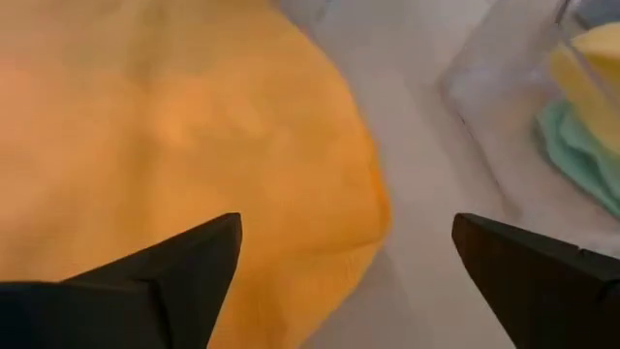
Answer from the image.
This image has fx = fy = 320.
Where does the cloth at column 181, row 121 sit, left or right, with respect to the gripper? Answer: left
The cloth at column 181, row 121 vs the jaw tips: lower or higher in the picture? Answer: higher
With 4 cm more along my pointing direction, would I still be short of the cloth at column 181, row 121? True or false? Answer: true
